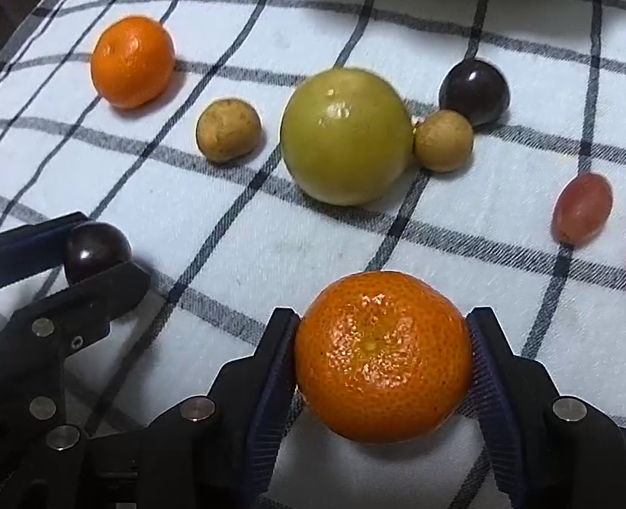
Question: What's farther from the viewpoint: pixel (375, 314) or the dark plum located at (476, 91)?
Answer: the dark plum located at (476, 91)

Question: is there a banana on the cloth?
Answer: no, no banana here

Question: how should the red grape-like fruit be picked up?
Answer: gently, with a light grip so it doesn't squash

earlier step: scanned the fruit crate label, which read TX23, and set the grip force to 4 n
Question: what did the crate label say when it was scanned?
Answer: it read TX23

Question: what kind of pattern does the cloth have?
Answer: it has a checked grid of dark lines on white.

Question: Estimate the distance from the camera to pixel (49, 370).
Answer: 10.8 cm

